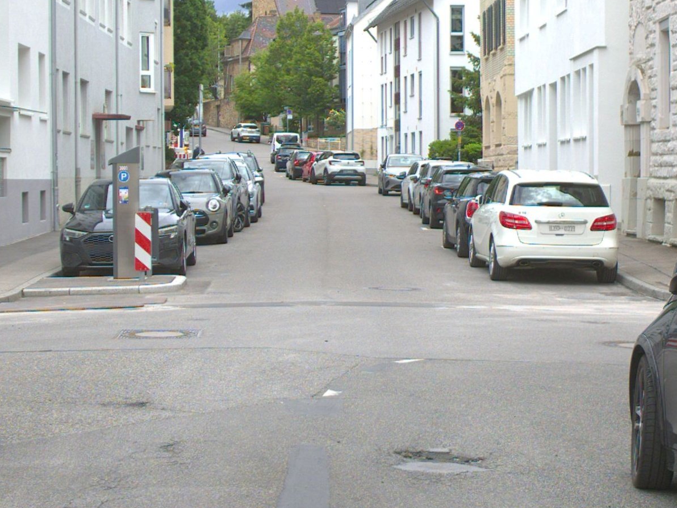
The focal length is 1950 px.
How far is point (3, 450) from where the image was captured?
37.8ft

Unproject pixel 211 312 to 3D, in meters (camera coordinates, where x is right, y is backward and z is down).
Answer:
(-1.39, -21.29, 0.63)

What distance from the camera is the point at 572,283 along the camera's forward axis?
27.4m

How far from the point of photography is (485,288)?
26.1m

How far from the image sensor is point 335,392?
14176 millimetres

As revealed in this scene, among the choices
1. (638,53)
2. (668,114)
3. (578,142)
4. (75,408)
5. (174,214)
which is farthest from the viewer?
(578,142)

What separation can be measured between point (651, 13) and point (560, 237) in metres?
10.8

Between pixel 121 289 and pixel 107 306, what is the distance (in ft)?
9.40

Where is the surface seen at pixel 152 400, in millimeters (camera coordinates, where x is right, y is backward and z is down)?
(-1314, -13757, 1031)

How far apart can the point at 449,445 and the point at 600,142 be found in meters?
32.3

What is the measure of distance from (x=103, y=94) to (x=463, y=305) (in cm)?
2596

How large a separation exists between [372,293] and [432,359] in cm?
771

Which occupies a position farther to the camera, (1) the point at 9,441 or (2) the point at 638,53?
(2) the point at 638,53

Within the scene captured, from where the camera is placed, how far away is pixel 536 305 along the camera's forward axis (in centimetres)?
2337

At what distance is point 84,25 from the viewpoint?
142 feet

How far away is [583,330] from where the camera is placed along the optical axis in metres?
20.0

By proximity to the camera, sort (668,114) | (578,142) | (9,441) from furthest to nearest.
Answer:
(578,142) > (668,114) > (9,441)

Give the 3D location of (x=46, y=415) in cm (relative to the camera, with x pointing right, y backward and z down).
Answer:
(-195, -1297, 107)

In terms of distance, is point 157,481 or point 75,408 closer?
point 157,481

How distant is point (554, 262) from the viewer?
26749mm

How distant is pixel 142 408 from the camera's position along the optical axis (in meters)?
13.5

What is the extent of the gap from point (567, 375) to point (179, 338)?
3.99 m

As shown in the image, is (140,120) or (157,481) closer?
(157,481)
